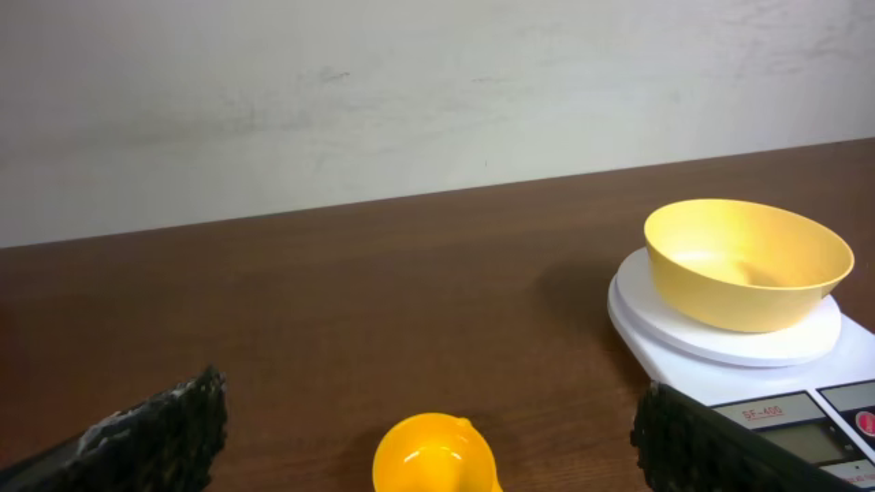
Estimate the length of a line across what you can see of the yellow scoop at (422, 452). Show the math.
Real size: about 6.1 cm
Endpoints: (376, 452), (490, 452)
Size in the image = 490 - 376 = 114 px
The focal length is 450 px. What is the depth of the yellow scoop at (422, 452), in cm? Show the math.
Depth = focal length * real size / size in the image = 450 * 6.1 / 114 = 24.1 cm
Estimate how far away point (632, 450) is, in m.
0.264
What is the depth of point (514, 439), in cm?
27.8
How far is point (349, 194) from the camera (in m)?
0.616
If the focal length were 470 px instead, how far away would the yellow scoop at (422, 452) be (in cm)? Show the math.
Depth = focal length * real size / size in the image = 470 * 6.1 / 114 = 25.1 cm
